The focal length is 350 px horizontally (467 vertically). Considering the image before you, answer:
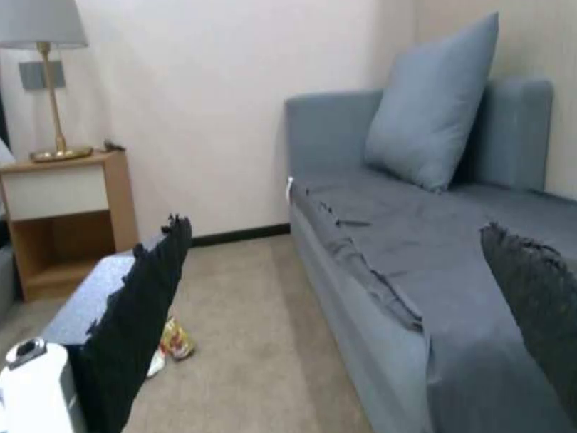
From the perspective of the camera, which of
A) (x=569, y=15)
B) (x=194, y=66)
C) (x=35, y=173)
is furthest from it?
(x=194, y=66)

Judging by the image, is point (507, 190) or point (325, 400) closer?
point (325, 400)

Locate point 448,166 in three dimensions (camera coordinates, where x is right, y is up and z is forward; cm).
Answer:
(57.6, 13.3, 122.6)

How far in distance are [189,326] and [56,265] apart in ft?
2.78

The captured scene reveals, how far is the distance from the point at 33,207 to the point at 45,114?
17.68 inches

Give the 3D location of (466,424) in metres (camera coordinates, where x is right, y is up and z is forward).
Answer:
(0.276, -0.241, 0.513)

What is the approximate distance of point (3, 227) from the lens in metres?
1.52

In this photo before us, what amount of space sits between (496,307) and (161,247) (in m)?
0.61

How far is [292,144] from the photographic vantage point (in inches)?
70.05

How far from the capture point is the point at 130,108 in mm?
1806

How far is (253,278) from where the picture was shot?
5.189 feet

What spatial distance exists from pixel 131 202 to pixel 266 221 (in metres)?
0.70

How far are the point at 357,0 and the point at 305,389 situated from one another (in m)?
1.56

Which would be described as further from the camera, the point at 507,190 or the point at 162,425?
the point at 507,190

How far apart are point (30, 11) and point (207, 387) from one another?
125.2cm

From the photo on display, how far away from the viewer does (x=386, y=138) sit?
1.52 meters

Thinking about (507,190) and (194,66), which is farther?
(194,66)

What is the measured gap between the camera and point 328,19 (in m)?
1.87

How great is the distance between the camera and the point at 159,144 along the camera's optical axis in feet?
6.08

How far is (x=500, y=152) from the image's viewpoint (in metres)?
1.20

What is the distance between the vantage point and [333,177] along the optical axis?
5.042 ft

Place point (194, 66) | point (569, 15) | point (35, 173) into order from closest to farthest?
point (569, 15) < point (35, 173) < point (194, 66)

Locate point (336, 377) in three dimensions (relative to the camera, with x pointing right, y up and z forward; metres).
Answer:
(0.141, -0.353, 0.994)
